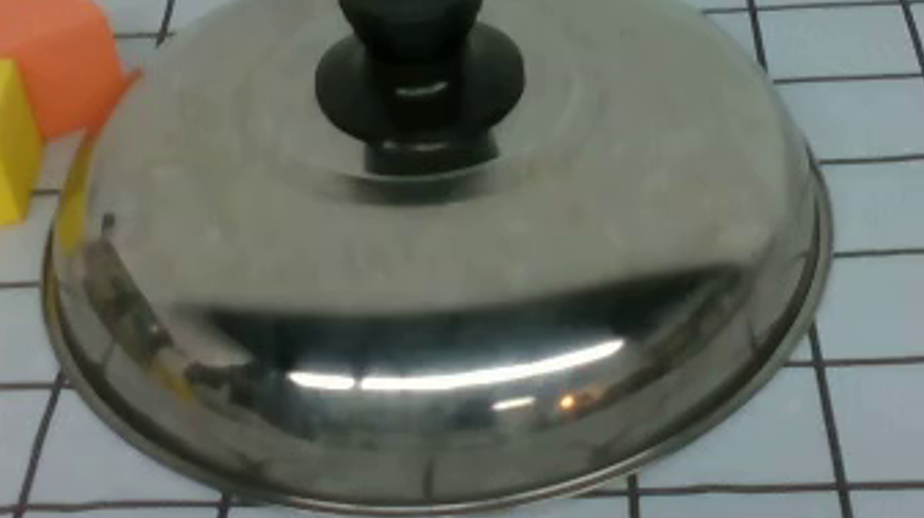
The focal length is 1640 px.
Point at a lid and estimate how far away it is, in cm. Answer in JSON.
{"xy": [440, 231], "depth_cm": 42.5}
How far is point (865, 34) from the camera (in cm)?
56.9
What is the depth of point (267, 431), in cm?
41.5
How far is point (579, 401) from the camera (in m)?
0.412
